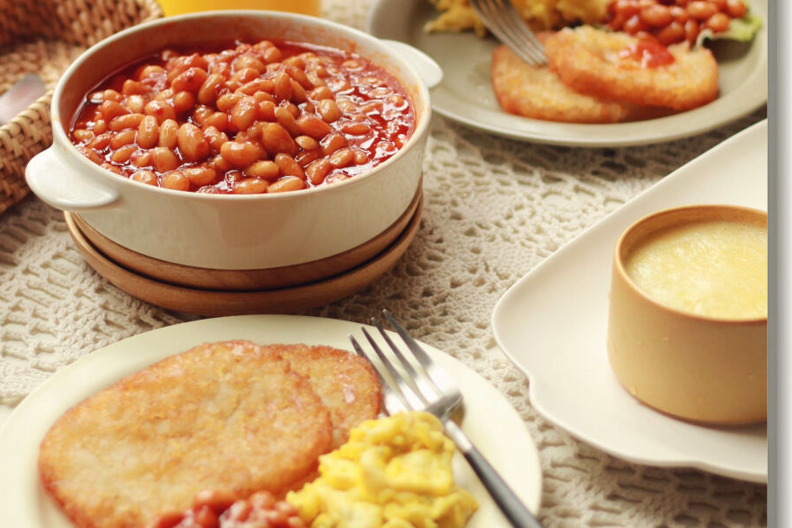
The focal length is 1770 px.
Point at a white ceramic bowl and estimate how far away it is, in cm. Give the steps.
Location: (232, 213)
Edges: (26, 167), (422, 152)
Size in the image = √((422 − 26)² + (167 − 152)²) = 396 px
Real size ≈ 17.4 cm
Distance = focal length × real size ÷ size in the image = 1770 × 17.4 ÷ 396 = 77.8 cm
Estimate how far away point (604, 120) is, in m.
0.940
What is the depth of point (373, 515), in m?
0.667
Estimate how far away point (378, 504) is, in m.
0.674
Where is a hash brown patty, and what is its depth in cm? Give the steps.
Location: (184, 436)
Edges: (44, 482), (318, 396)
Size in the image = √((318 − 44)² + (482 − 396)²) = 287 px
Real size ≈ 11.4 cm
Distance = focal length × real size ÷ size in the image = 1770 × 11.4 ÷ 287 = 70.3 cm
